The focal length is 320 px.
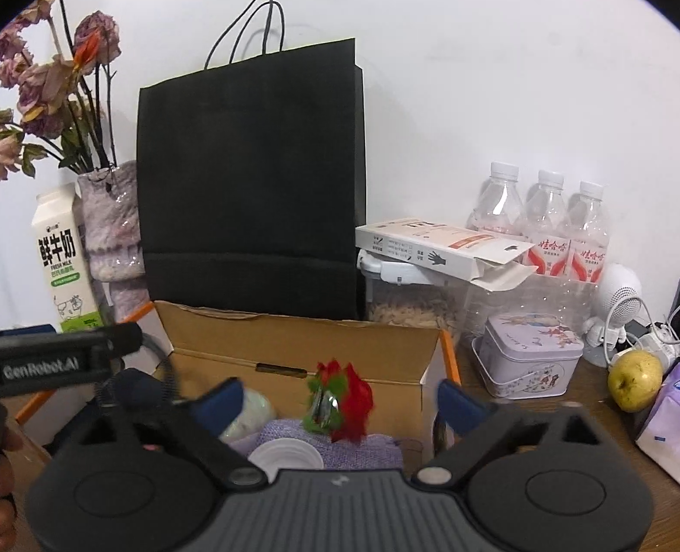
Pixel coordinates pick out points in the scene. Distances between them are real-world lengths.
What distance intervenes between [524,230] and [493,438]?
32.7 cm

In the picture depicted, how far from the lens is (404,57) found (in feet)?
1.011

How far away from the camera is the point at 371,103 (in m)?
0.338

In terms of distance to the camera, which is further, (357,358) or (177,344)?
(177,344)

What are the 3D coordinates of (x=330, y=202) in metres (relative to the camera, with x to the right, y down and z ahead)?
(-0.008, -0.063, 0.268)

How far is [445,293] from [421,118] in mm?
205

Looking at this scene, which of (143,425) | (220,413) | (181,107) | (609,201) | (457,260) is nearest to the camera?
(143,425)

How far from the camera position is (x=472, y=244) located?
25.9 centimetres

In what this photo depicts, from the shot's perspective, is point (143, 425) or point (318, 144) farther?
point (318, 144)

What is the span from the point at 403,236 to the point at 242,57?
31.6cm

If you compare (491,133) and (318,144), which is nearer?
(318,144)

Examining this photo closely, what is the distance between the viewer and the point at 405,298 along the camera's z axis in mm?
305

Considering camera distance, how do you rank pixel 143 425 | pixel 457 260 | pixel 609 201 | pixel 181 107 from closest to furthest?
1. pixel 143 425
2. pixel 457 260
3. pixel 181 107
4. pixel 609 201

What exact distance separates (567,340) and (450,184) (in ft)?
0.728

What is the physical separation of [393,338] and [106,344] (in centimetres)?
23.9

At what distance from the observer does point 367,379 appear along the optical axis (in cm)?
31.7

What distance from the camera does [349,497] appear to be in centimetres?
4.7

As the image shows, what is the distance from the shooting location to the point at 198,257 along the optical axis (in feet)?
1.043

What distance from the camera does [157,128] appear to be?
278mm

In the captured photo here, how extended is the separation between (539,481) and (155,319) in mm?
389

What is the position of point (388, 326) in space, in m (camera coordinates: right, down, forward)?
(0.045, 0.046, 0.291)

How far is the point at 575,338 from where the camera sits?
271 mm

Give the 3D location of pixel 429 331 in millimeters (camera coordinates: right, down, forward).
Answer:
(83, 50, 285)
